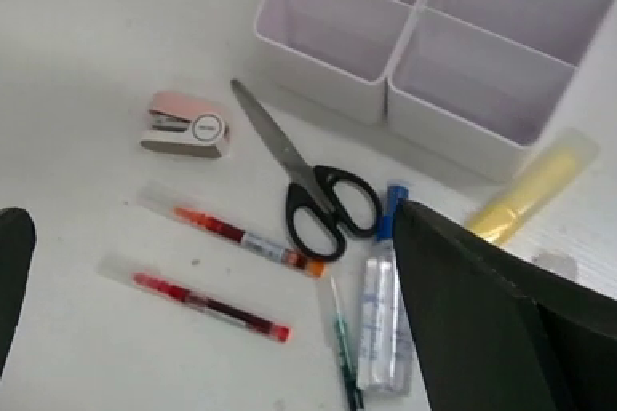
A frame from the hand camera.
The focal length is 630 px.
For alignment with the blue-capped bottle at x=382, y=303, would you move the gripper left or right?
right

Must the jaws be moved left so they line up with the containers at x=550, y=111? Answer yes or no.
no

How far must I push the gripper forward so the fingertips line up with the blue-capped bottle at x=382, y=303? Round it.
roughly 9 centimeters

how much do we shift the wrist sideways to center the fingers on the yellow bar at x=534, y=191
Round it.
right 20 centimeters

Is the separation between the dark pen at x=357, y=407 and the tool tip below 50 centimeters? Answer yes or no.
yes

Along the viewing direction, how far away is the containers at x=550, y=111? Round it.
roughly 36 centimeters

